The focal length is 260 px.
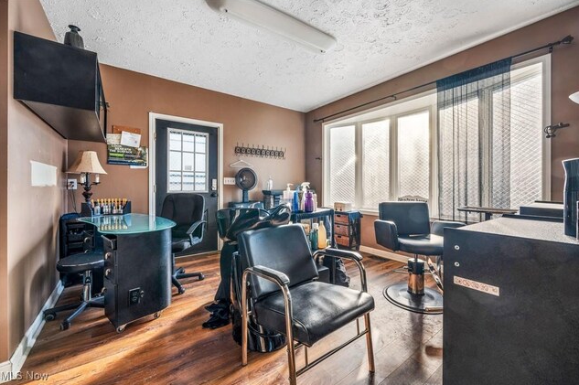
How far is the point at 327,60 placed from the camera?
3.15 m

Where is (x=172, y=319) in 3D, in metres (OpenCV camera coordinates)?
(-0.96, 1.05, 2.12)

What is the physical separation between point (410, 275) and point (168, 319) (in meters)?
2.26

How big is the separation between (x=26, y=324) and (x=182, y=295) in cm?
110

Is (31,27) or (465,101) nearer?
(31,27)

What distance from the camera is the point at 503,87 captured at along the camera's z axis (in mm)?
2523

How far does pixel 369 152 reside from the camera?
4.25 meters

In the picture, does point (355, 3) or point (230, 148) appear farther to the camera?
point (230, 148)

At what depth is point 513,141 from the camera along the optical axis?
2549mm

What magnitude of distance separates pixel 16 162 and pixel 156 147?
213cm

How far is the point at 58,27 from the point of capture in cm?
253

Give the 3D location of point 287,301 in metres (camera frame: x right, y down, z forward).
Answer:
(-0.01, 0.50, 1.18)

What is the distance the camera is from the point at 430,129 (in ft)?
11.1

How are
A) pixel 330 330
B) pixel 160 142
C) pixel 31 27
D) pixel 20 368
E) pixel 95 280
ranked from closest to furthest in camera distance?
pixel 330 330 → pixel 20 368 → pixel 31 27 → pixel 95 280 → pixel 160 142

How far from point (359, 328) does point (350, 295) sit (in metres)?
0.73

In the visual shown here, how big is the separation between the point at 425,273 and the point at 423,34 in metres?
2.66

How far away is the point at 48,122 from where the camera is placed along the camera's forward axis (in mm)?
2234

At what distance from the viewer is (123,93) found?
340cm

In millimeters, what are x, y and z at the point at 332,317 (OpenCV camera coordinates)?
(207, 603, 1236)

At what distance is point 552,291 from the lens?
728 mm

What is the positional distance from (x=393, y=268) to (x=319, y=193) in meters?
2.05

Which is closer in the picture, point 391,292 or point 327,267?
point 327,267

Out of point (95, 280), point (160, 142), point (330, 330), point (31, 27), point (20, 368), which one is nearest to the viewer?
point (330, 330)
